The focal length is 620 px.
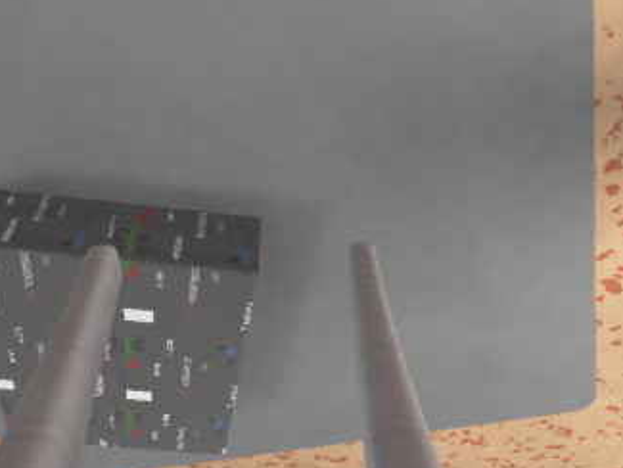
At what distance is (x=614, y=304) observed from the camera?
35.7cm

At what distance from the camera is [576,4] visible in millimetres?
221

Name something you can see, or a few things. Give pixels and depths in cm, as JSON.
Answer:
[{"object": "box", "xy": [156, 317], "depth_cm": 29.8}]

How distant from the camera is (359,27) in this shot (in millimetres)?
225

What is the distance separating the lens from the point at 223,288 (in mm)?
283
